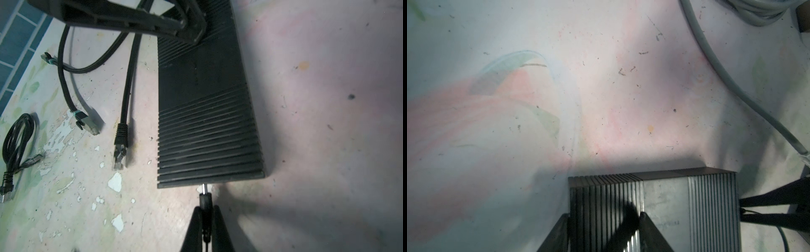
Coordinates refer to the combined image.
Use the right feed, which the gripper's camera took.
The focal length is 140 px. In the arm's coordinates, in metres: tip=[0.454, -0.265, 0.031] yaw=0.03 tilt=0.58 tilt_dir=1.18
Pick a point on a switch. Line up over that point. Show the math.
Switch: at (664, 196)
Going straight down, the gripper lands at: (602, 218)
Gap right in the image ≈ 0.041 m
Gap up in the image ≈ 0.013 m
Image right, in the arm's axes = (cos(yaw), sin(yaw)) = (cos(0.03), sin(0.03)) = (1.000, 0.030)
Image up, in the arm's axes = (-sin(yaw), cos(yaw)) = (-0.030, 1.000)
Move = gap right · image right + gap up · image up = 0.041 · (1.000, 0.030) + 0.013 · (-0.030, 1.000) = (0.041, 0.014) m
Goal = tip + move = (0.454, -0.265) + (0.041, 0.014) = (0.495, -0.251) m
Length of the move = √(0.041² + 0.014²) = 0.043 m
Lined up before moving (within 0.02 m)? 0.043 ≥ 0.02, so no
